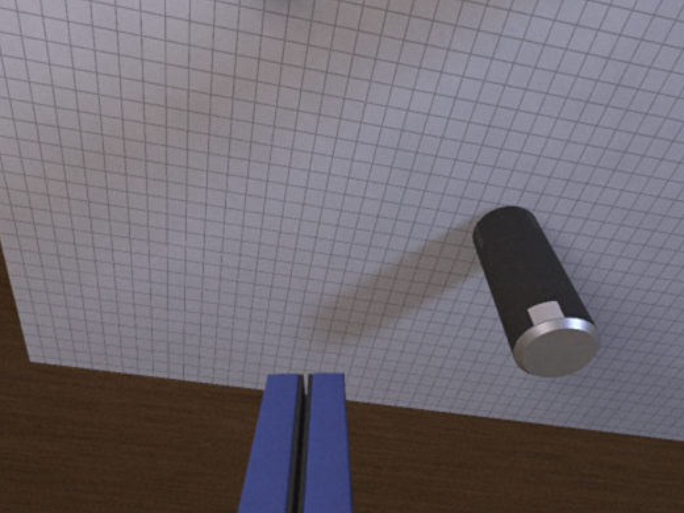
Figure out whether the can at (533, 295) or point (432, 213) is nearer the camera. Answer: The can at (533, 295) is nearer.
Is distance camera to point (361, 445) smaller than 400cm? Yes or no? Answer: yes
At what distance from the camera does point (16, 132) appear? Answer: I'd say 36.8cm.
Estimate how far from the lens point (182, 508) is. Answer: It's roughly 230.1cm from the lens.
Quick check: how far is the can at (533, 295) from point (45, 84)? Answer: 35.5cm or so.
So how far away from us is point (45, 84) in this picture? Answer: Point (45, 84) sits about 34.7cm away.
